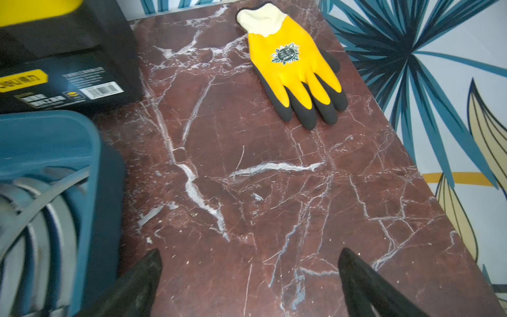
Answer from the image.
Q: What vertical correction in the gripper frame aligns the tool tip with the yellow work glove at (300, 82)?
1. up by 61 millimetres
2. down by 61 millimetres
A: 1
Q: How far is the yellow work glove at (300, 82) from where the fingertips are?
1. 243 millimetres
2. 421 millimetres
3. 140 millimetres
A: 1
